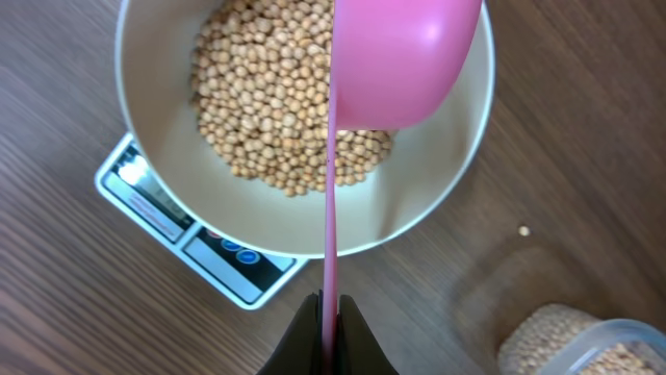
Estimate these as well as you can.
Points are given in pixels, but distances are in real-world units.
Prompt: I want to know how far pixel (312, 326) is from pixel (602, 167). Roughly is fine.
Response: 306 mm

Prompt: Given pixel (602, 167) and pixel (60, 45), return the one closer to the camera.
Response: Pixel (60, 45)

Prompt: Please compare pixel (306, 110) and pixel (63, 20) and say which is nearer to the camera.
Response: Pixel (306, 110)

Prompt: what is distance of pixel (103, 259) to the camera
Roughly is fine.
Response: 259 mm

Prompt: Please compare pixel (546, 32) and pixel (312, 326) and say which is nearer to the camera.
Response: Pixel (312, 326)

